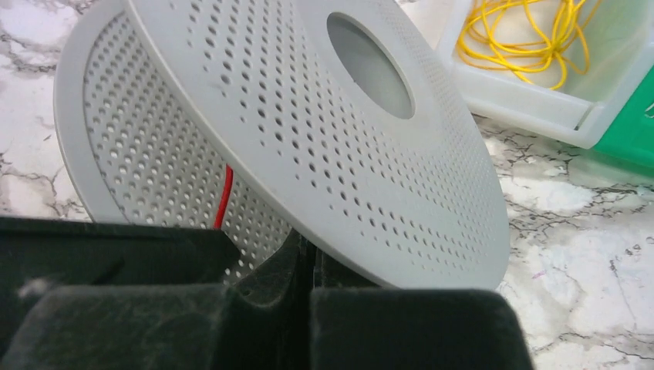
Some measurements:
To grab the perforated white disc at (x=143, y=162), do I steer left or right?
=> left
